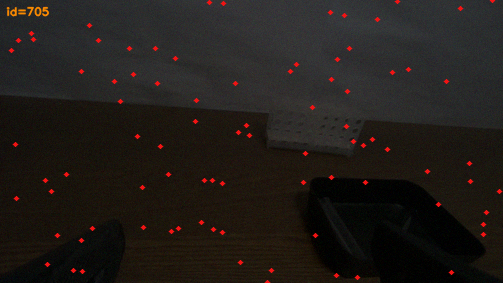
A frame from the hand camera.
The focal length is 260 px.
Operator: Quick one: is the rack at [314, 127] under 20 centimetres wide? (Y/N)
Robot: Y
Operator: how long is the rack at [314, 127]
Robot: 18.5 centimetres
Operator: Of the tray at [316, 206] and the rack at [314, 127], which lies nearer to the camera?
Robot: The tray
